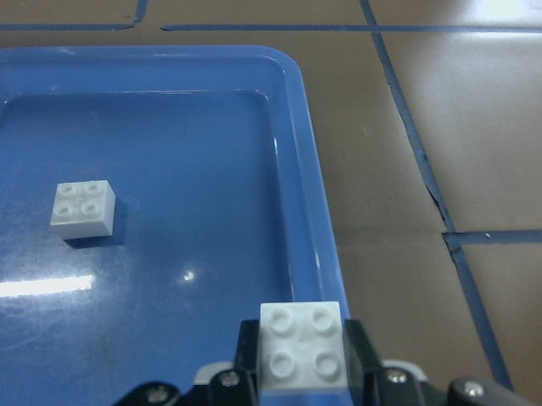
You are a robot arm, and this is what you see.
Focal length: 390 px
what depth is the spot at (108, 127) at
308 millimeters

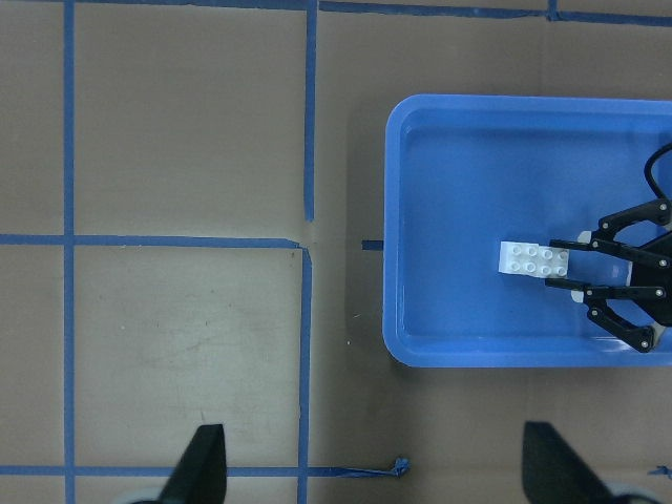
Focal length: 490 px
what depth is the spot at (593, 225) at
504 millimeters

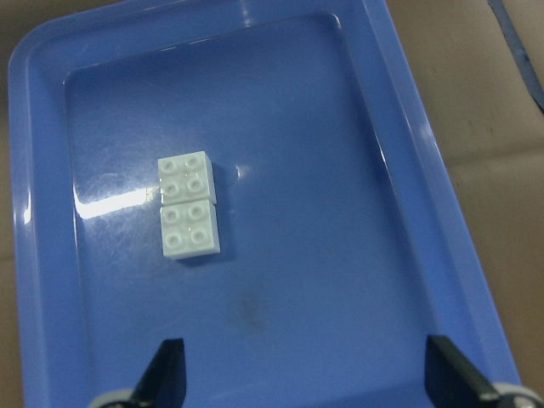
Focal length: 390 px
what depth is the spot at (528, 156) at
263 millimeters

